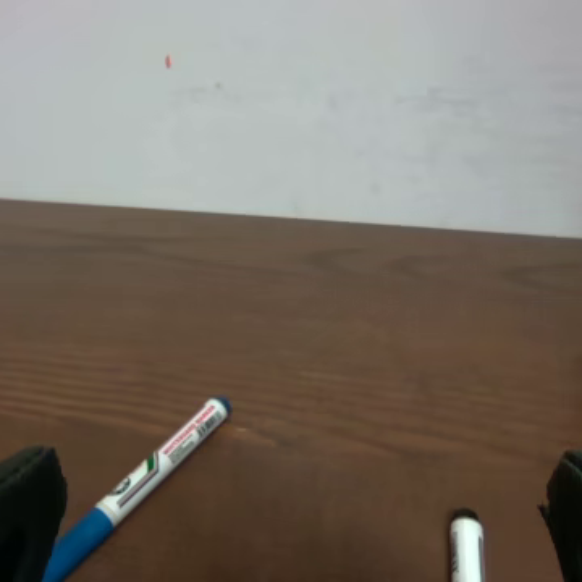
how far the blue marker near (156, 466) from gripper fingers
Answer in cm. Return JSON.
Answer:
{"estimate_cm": 21.9}
